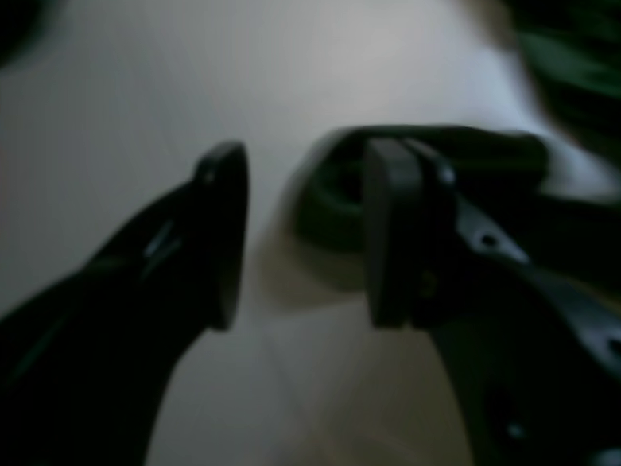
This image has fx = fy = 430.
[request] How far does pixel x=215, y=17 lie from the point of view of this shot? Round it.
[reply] Maybe 37 cm.
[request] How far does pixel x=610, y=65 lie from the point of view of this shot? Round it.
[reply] Maybe 27 cm.
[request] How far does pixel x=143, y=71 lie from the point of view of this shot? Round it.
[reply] Maybe 35 cm.
